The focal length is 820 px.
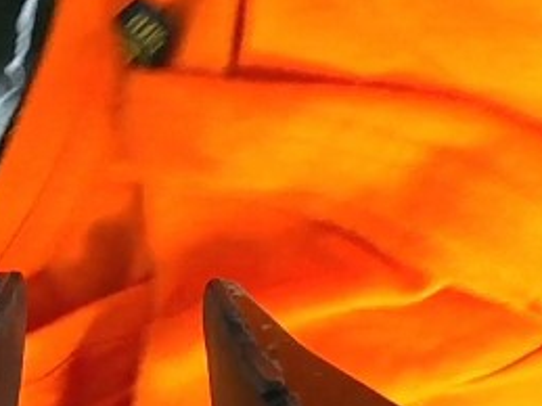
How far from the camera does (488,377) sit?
23.2cm

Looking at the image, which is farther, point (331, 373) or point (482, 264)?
point (482, 264)

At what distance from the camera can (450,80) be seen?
19.7 cm

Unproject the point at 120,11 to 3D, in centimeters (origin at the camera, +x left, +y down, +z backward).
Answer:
(3.0, -3.8, -16.1)

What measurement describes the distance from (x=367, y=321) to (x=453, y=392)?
0.052 m

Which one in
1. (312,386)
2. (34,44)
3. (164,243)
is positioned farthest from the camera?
(164,243)

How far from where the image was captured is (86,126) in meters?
0.169

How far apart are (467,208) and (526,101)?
30 millimetres

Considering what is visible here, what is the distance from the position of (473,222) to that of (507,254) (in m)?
0.013

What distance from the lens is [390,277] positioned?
0.202 metres

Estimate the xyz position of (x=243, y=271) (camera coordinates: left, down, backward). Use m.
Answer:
(0.007, 0.016, -0.196)

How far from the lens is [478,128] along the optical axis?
20.2 centimetres

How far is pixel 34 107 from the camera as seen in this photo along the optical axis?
16.5cm

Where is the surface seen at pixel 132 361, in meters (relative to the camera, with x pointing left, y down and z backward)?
(0.034, 0.039, -0.198)

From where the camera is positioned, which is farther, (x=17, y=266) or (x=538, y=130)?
(x=538, y=130)

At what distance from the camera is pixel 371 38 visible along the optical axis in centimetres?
18.2

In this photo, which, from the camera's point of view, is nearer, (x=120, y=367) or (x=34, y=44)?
(x=34, y=44)

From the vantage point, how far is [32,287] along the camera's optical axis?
18.2 centimetres

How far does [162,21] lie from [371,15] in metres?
0.046

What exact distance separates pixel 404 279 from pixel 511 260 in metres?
0.028

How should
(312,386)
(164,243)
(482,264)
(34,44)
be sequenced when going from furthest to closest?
1. (482,264)
2. (164,243)
3. (34,44)
4. (312,386)

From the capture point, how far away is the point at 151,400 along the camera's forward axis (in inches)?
6.83

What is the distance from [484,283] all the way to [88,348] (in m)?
0.097
